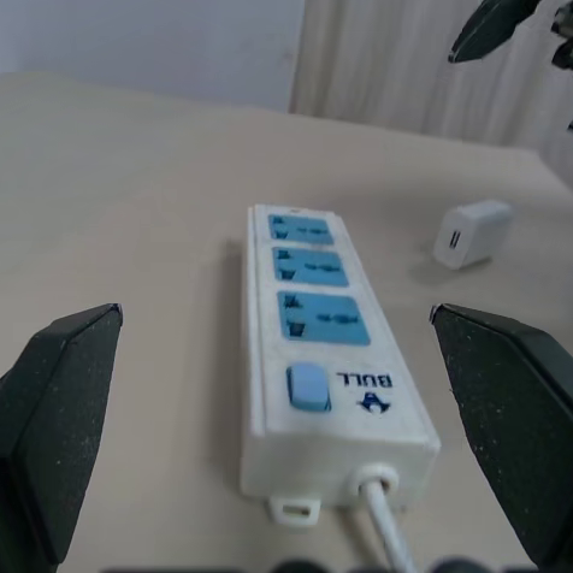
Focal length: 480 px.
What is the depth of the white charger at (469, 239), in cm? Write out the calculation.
True size ≈ 4.5 cm
Opposite edges: (460, 267), (484, 201)
Size in the image = √((484 - 460)² + (267 - 201)²) = 70 px
Distance = focal length × true size / size in the image = 480 × 4.5 / 70 = 30.9 cm
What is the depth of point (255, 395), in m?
0.15
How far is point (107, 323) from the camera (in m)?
0.09
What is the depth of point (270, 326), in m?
0.18
